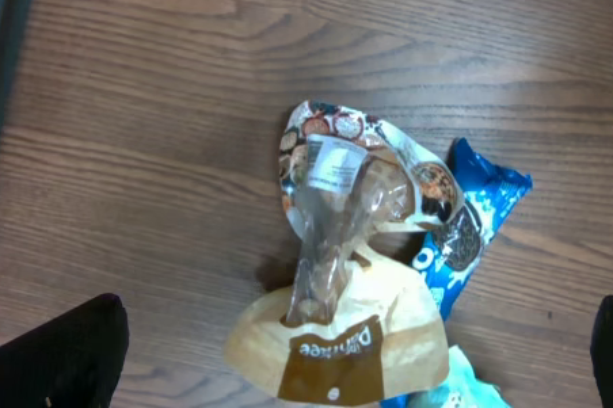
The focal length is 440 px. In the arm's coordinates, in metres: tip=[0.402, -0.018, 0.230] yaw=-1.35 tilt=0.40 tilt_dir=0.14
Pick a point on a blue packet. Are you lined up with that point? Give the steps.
Blue packet: at (494, 185)
Going straight down, the gripper lands at: (341, 201)
Offset right in the picture ~ 0.104 m
Offset up in the picture ~ 0.011 m
Picture right, in the arm's axes = (cos(yaw), sin(yaw)) = (cos(-1.35), sin(-1.35)) = (0.219, -0.976)
Picture up, in the arm's axes = (-sin(yaw), cos(yaw)) = (0.976, 0.219)
Move = offset right * picture right + offset up * picture up = 0.104 * (0.219, -0.976) + 0.011 * (0.976, 0.219) = (0.034, -0.099) m
Goal = tip + move = (0.402, -0.018) + (0.034, -0.099) = (0.436, -0.117) m
Distance to move = sqrt(0.034**2 + (-0.099)**2) = 0.105 m
Lined up (within 0.02 m)? 0.105 >= 0.02, so no
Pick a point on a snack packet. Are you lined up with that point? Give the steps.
Snack packet: at (338, 342)
Going straight down, the gripper lands at: (341, 201)
Offset right in the picture ~ -0.001 m
Offset up in the picture ~ -0.094 m
Picture right, in the arm's axes = (cos(yaw), sin(yaw)) = (cos(-1.35), sin(-1.35)) = (0.219, -0.976)
Picture up, in the arm's axes = (-sin(yaw), cos(yaw)) = (0.976, 0.219)
Move = offset right * picture right + offset up * picture up = -0.001 * (0.219, -0.976) + (-0.094) * (0.976, 0.219) = (-0.092, -0.020) m
Goal = tip + move = (0.402, -0.018) + (-0.092, -0.020) = (0.310, -0.038) m
Distance to move = sqrt((-0.092)**2 + (-0.020)**2) = 0.094 m
Lined up (within 0.02 m)? 0.094 >= 0.02, so no
